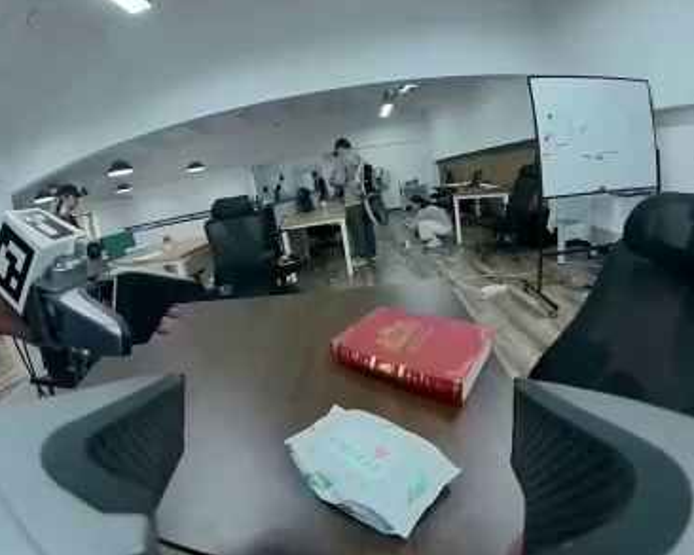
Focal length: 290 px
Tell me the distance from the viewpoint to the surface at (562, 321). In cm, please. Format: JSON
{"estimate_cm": 183.1}

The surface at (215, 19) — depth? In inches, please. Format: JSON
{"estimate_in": 91.7}

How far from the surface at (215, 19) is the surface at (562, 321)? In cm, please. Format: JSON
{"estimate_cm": 454.0}

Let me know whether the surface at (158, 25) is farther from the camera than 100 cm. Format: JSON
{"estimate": true}

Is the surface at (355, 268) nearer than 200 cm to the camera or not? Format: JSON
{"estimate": false}

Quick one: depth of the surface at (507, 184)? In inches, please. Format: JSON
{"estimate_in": 165.1}

